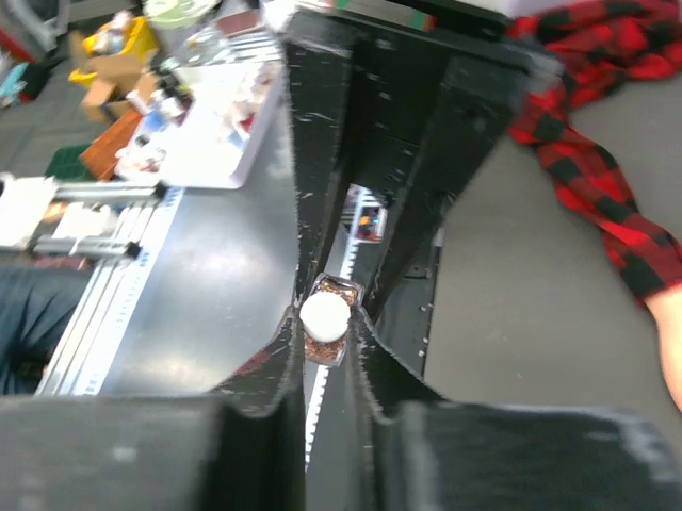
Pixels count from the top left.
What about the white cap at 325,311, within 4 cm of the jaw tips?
yes
